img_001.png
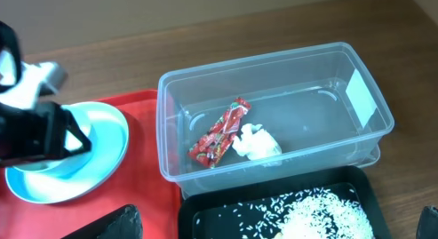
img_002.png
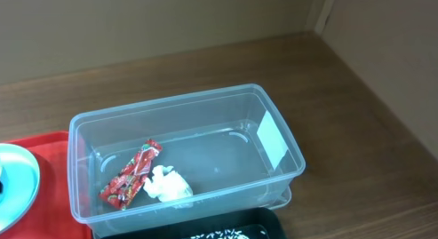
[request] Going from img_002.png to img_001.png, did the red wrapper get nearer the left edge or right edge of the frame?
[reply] right edge
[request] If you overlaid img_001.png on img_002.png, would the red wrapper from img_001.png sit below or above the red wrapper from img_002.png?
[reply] above
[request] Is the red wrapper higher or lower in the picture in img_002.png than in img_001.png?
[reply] lower
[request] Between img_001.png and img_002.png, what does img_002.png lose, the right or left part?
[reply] left
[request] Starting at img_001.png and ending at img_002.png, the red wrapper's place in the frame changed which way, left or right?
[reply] left
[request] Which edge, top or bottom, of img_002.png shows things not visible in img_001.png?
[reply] top
